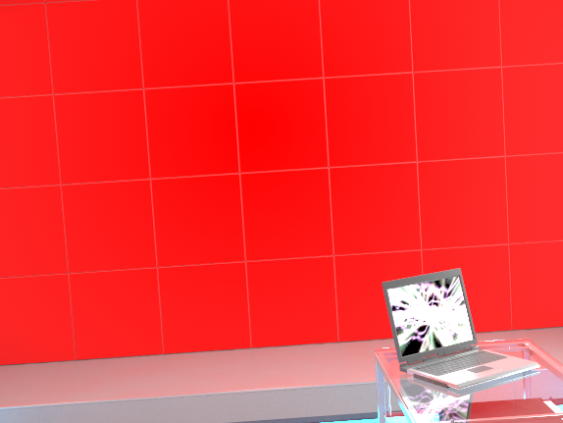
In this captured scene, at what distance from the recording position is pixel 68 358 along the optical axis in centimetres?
493

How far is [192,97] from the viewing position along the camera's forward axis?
15.8 feet

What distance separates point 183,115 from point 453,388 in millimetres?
2691

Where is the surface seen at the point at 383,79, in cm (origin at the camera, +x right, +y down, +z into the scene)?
(57, -73, 484)

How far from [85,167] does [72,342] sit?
0.99 meters

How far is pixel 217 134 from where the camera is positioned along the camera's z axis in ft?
15.9

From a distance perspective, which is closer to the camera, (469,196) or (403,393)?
(403,393)

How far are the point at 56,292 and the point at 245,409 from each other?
1.40 metres

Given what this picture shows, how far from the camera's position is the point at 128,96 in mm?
4803

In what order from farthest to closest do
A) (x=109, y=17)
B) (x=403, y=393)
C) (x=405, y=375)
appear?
(x=109, y=17) → (x=405, y=375) → (x=403, y=393)

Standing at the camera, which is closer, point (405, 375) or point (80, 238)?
point (405, 375)

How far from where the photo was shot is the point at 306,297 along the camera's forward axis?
4.94 metres

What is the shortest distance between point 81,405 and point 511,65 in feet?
9.58

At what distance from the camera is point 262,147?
15.9 feet

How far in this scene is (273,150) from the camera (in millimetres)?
4859

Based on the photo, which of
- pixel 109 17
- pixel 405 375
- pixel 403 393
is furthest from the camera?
pixel 109 17

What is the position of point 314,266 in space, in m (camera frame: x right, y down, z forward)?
(0.19, 0.31, 4.93)

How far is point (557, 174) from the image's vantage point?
4.93 metres

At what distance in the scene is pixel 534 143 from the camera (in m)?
4.90

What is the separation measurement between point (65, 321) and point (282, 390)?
4.77 feet

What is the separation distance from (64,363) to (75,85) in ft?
5.09

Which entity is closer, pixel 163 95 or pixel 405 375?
pixel 405 375

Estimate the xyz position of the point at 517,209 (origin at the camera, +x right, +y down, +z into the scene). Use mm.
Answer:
(1337, -11, 4935)
